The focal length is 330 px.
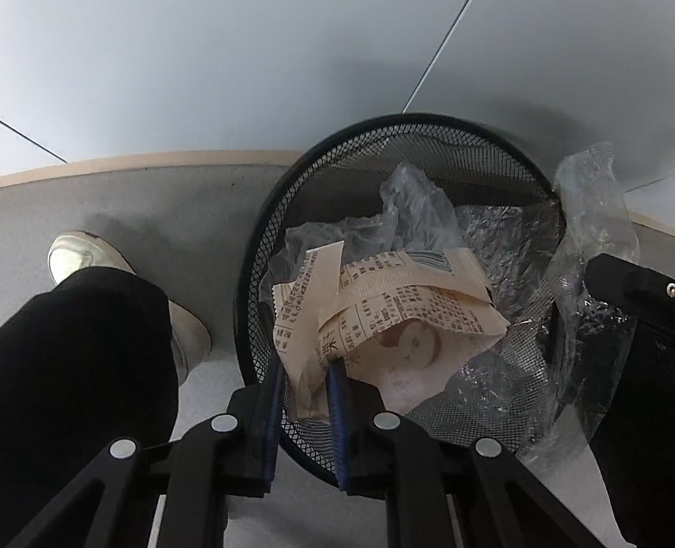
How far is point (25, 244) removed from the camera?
0.384 m

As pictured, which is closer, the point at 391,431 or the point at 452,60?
the point at 391,431

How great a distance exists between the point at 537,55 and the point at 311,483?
0.567m

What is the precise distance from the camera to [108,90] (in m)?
0.197

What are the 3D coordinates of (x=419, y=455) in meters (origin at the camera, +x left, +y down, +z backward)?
(-0.019, 0.041, -0.065)

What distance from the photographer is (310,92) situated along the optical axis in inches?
9.63

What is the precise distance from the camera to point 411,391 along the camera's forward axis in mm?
121

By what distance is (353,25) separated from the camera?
0.161 m

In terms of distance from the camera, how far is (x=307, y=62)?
0.203 meters

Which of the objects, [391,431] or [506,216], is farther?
[506,216]

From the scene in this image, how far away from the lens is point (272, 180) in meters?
0.436

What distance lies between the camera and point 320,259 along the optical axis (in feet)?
0.442

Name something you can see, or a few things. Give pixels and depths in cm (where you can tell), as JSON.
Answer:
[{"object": "tan printed paper wrapper", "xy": [387, 305], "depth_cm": 11.4}, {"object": "black mesh waste bin", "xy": [252, 262]}]

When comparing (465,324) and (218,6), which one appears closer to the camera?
(465,324)

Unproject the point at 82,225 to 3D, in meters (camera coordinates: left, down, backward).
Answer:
(0.394, -0.078, -0.402)

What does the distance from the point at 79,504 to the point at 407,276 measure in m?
0.124

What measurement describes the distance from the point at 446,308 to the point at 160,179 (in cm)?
44.4

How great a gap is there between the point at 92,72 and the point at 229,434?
0.270 m
